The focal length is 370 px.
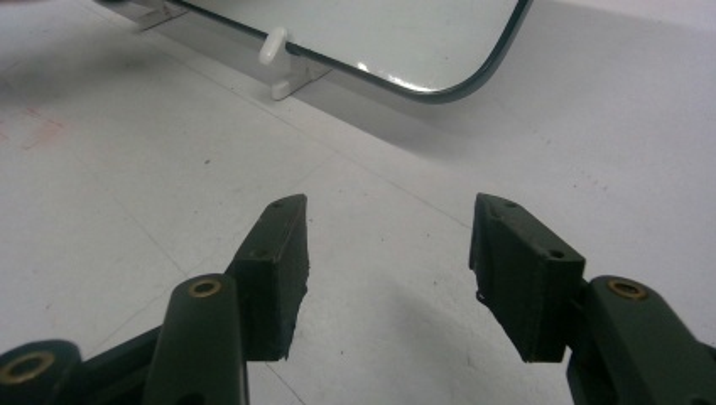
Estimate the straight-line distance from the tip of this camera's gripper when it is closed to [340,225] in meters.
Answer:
0.053

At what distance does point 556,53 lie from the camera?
234mm

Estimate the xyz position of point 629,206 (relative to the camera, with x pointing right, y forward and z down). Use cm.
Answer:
(11.8, 15.8, 0.2)

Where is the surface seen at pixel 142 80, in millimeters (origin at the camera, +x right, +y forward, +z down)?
(-148, 251, -84)

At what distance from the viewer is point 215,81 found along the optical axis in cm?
24.4

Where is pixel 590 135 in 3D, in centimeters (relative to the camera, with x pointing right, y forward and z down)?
(11.9, 18.7, -3.4)

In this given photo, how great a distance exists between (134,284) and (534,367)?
0.157m

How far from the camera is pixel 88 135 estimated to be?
0.218 m

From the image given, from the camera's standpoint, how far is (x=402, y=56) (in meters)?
0.174

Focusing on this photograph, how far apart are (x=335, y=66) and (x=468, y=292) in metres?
0.131

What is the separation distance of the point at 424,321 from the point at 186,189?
0.430 feet

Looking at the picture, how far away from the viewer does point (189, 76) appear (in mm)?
250

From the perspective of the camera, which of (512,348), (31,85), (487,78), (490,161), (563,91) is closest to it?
(512,348)

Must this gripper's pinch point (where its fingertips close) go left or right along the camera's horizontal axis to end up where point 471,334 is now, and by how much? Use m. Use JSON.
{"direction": "right", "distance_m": 0.032}

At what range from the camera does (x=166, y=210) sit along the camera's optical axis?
177 millimetres

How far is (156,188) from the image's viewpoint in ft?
0.611

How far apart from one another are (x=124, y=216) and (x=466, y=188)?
164 mm

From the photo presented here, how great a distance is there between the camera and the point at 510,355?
124mm

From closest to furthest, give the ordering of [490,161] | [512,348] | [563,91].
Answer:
[512,348], [490,161], [563,91]

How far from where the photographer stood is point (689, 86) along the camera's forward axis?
205mm

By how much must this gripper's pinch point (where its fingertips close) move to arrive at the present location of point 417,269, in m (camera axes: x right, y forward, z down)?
(0.015, 0.034, 0.020)

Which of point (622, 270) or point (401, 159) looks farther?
point (401, 159)

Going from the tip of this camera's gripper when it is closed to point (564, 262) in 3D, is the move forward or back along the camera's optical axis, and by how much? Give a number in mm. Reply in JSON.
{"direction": "back", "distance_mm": 45}

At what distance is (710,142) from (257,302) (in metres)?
0.225

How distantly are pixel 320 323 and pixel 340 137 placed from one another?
0.335 feet

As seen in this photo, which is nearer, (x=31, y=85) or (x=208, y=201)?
(x=208, y=201)

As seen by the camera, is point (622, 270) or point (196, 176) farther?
point (196, 176)
